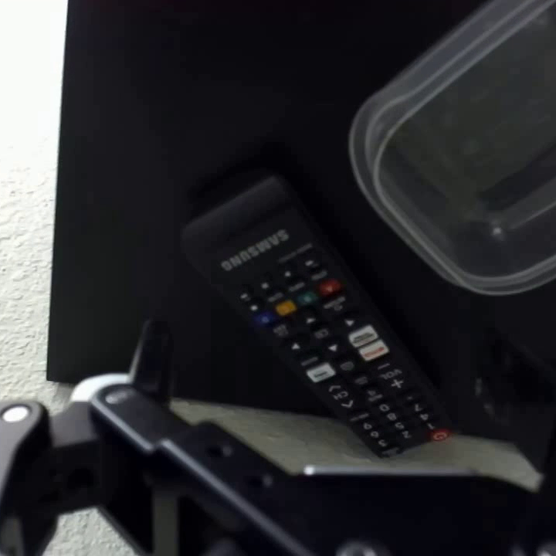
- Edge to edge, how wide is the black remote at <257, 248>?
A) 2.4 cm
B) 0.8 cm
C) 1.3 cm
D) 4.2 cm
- D)
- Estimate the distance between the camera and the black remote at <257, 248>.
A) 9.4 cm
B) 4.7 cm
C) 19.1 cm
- C)
